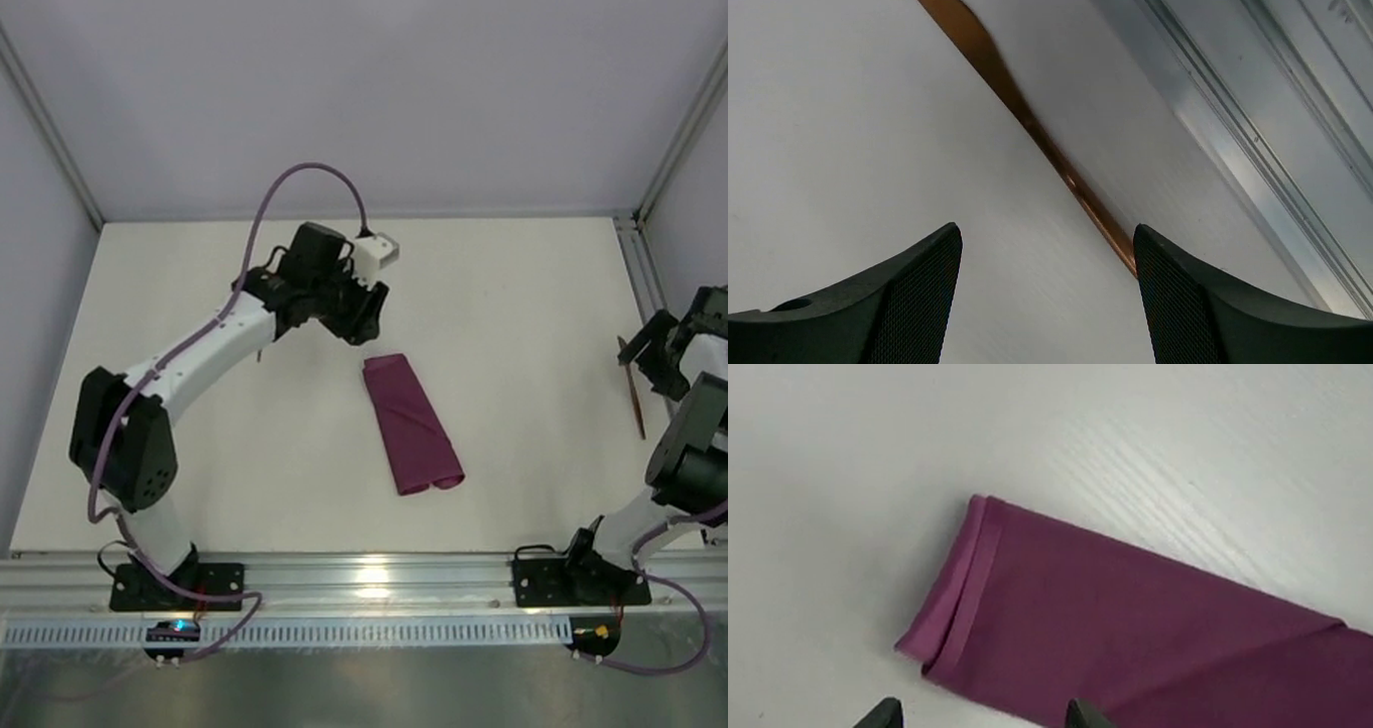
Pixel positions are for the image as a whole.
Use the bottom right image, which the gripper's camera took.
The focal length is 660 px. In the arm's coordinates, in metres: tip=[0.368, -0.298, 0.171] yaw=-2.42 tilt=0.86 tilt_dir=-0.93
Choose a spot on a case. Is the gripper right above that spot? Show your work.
Case: pixel (1178, 671)
Spot straight below the gripper: (951, 671)
Offset right in the image ≈ 0.104 m
Offset up in the image ≈ -0.001 m
Image right, in the arm's axes = (cos(yaw), sin(yaw)) = (cos(-2.42), sin(-2.42)) = (-0.751, -0.661)
Image up, in the arm's axes = (-sin(yaw), cos(yaw)) = (0.661, -0.751)
Move = offset right × image right + offset up × image up = 0.104 × (-0.751, -0.661) + (-0.001) × (0.661, -0.751) = (-0.079, -0.068) m
Goal = tip + move = (0.368, -0.298) + (-0.079, -0.068) = (0.289, -0.366) m
Length of the move = √((-0.079)² + (-0.068)²) = 0.104 m
Lined up (within 0.02 m)? 0.104 ≥ 0.02, so no
